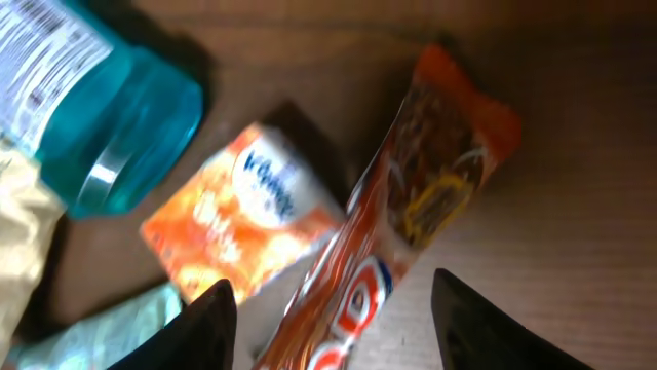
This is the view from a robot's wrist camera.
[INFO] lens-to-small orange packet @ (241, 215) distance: 5.1 inches
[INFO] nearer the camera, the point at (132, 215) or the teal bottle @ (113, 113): the teal bottle @ (113, 113)
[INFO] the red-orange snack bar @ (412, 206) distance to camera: 4.5 inches
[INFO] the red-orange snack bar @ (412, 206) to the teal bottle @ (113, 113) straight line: 4.8 inches
